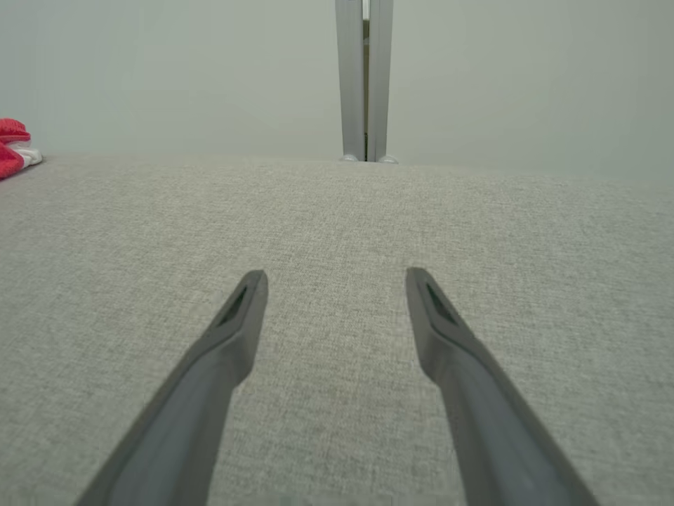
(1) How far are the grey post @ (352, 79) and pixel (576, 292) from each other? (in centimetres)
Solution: 48
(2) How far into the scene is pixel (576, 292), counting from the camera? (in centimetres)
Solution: 16
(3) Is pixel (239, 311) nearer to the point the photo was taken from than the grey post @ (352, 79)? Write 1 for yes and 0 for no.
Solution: 1
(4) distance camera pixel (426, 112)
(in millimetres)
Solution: 541
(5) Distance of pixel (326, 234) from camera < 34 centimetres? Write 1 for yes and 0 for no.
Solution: 1
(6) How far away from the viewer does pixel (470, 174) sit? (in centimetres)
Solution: 28
